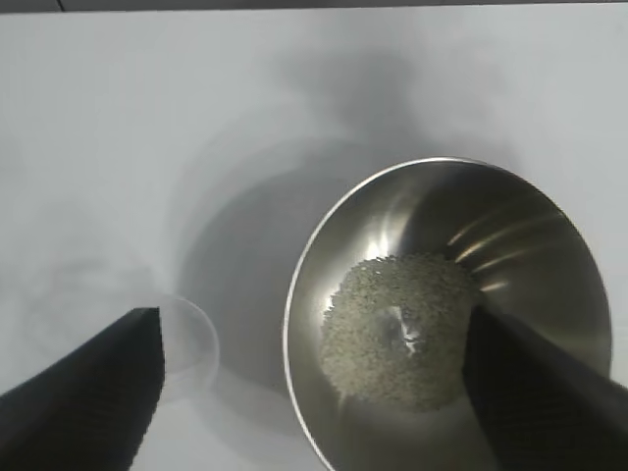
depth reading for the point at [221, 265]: 0.373 metres.
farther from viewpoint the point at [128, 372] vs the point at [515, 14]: The point at [515, 14].
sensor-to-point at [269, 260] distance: 0.381 metres.
